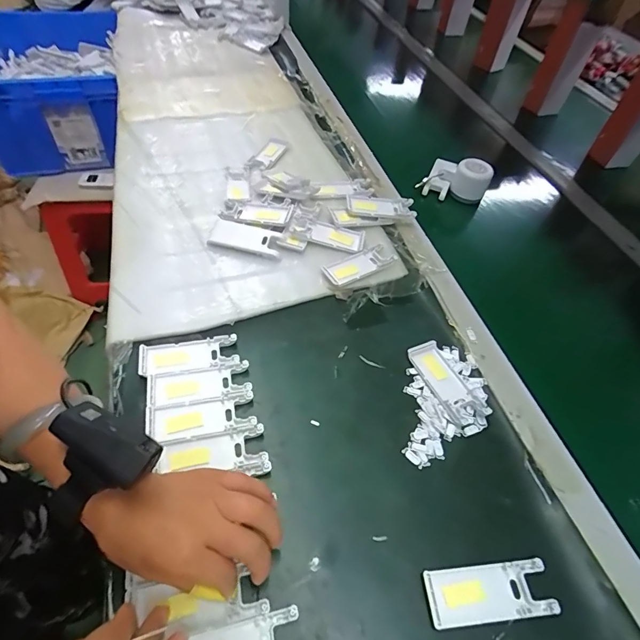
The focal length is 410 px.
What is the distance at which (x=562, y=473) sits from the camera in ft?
1.325

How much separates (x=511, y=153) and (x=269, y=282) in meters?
0.659

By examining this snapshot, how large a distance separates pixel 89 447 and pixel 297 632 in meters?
0.215

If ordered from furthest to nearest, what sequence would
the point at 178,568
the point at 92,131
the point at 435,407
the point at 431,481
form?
the point at 92,131 → the point at 435,407 → the point at 431,481 → the point at 178,568

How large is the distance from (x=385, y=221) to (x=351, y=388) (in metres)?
0.280

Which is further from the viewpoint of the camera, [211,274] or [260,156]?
[260,156]

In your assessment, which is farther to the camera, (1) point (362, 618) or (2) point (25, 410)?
(1) point (362, 618)

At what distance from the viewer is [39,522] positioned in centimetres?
53.6

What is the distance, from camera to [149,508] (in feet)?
0.952

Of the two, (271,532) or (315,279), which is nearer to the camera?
(271,532)

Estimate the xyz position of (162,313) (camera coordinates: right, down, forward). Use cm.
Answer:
(-18.9, -0.7, 48.5)

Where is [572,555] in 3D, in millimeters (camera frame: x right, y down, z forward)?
(221, 207, 355)

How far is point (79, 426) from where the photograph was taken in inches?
10.77

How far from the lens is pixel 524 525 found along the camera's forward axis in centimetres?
37.2

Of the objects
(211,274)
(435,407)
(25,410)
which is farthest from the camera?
(211,274)

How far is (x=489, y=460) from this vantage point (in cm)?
41.0

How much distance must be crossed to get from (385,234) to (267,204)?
18.1 cm

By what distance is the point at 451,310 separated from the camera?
20.71 inches

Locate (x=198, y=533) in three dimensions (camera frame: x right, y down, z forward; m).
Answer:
(-0.084, 0.149, 0.282)

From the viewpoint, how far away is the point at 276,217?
1.882 feet

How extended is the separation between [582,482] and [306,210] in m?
0.475

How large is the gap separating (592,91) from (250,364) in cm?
115.1

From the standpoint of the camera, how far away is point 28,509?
520 mm
